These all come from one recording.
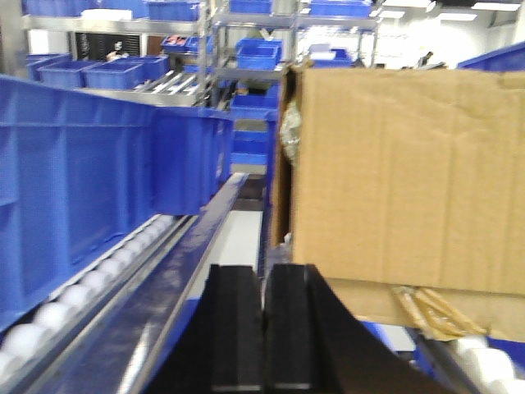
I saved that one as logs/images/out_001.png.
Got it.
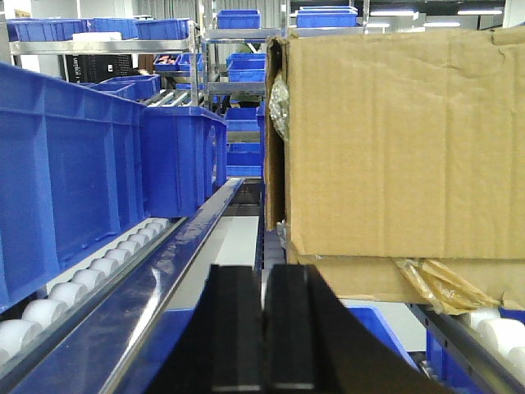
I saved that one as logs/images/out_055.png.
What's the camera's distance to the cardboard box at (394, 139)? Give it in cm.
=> 29
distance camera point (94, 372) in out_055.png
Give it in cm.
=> 18
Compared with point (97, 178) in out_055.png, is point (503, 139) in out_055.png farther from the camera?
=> No.
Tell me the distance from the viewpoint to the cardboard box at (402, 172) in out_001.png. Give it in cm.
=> 30
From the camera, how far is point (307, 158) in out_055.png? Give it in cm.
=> 30
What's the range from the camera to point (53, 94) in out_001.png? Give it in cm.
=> 32
